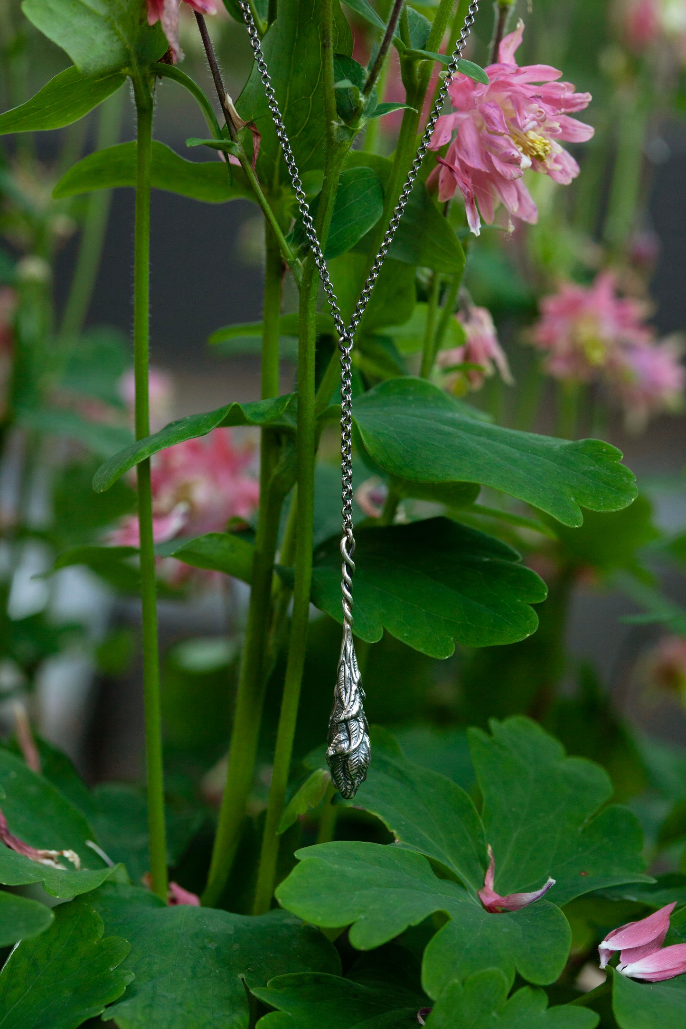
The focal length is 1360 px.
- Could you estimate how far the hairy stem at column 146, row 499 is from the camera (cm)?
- About 27.8 centimetres
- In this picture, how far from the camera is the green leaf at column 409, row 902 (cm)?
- About 23.3 centimetres
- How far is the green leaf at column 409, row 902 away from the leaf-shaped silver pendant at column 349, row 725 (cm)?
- About 3.6 centimetres
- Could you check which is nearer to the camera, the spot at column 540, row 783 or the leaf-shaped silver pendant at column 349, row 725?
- The leaf-shaped silver pendant at column 349, row 725
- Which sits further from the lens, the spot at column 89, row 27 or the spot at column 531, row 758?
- The spot at column 531, row 758
